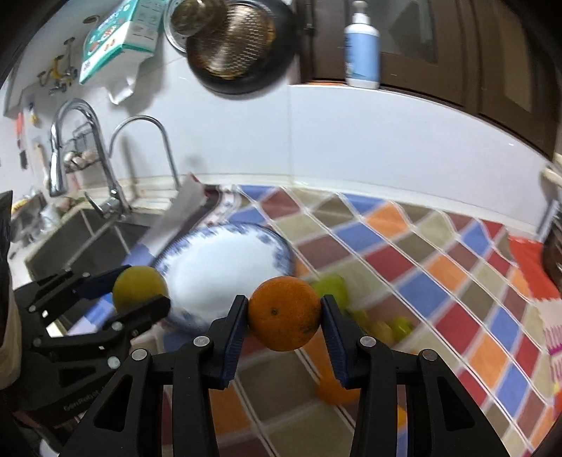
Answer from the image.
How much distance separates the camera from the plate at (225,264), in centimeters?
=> approx. 32.1 centimeters
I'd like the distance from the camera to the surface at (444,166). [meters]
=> approx. 0.319 meters
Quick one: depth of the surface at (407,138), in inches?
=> approx. 12.4 inches
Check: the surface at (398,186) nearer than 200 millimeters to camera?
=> no
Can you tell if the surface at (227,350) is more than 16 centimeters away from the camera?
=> no
